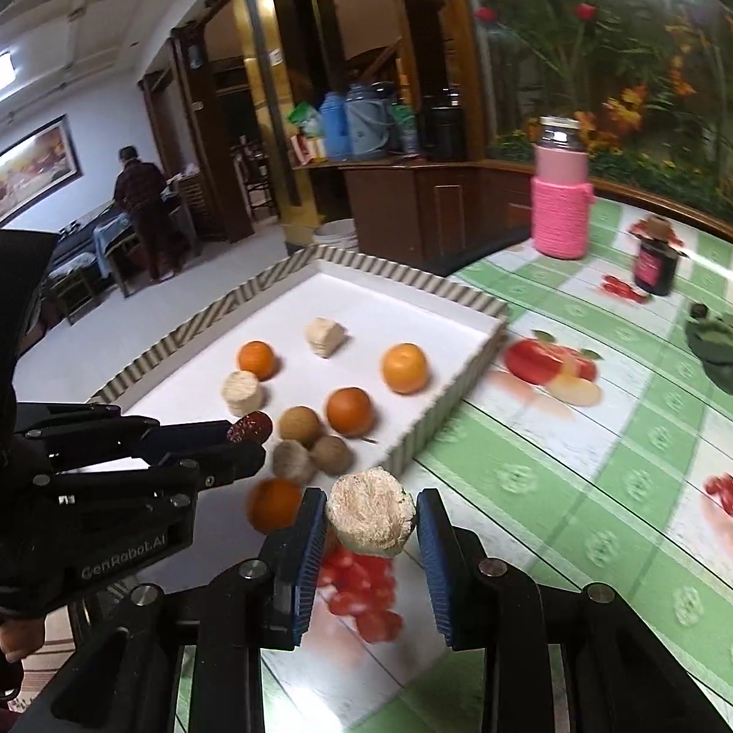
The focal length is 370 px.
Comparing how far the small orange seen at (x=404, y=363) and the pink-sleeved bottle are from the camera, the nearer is the small orange.
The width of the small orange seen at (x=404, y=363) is 3 cm.
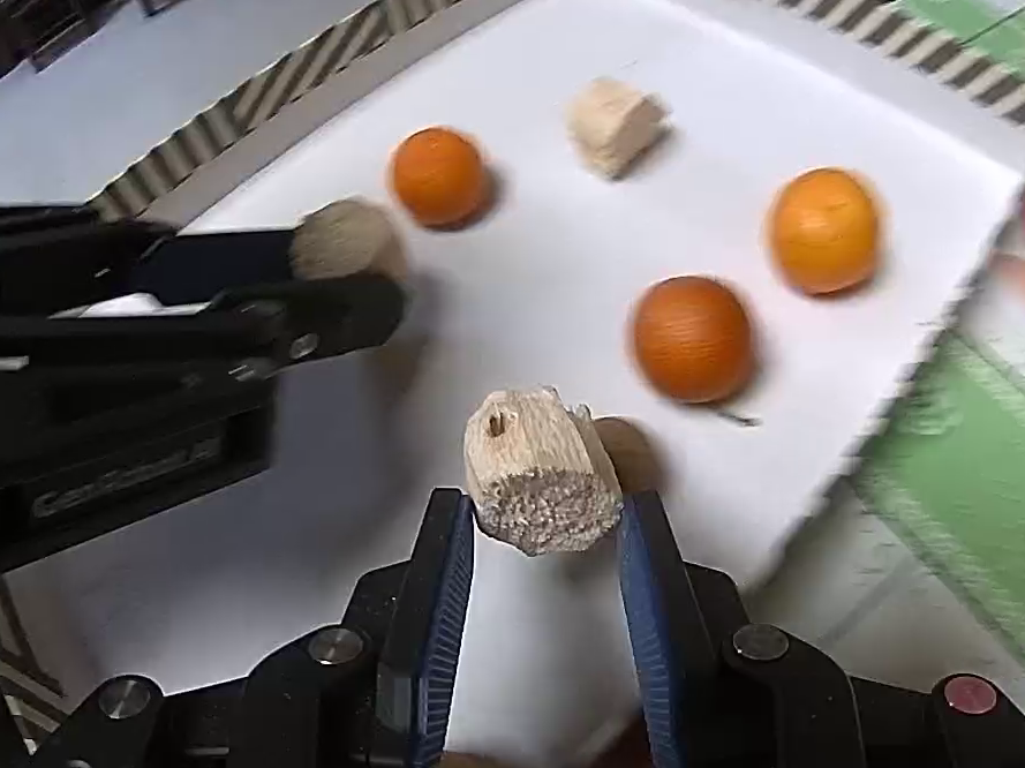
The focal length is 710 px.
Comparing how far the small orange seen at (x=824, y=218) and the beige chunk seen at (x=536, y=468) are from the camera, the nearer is the beige chunk.
